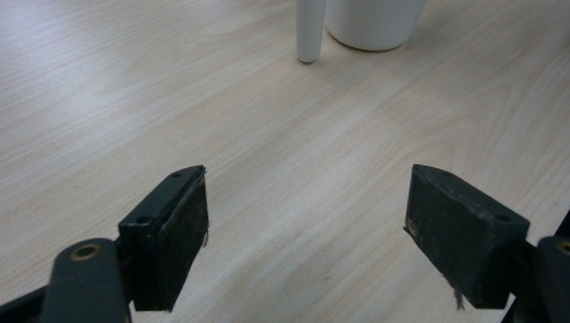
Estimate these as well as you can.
Operator: Not the pixel distance, the real one: how far is the point at (x=207, y=59) from the point at (x=67, y=85)?
Robot: I'd say 9.8 cm.
Operator: Give the depth of the point at (x=84, y=232) relative to the camera.
Robot: Roughly 14.0 cm.
Operator: depth from camera for the point at (x=273, y=296)
Robot: 12.4 cm from the camera.
Operator: Estimate the distance between the camera and the point at (x=71, y=174).
Robot: Around 15.9 cm.
Operator: Need depth of the point at (x=144, y=148) from the camera.
Robot: It's roughly 17.0 cm from the lens.
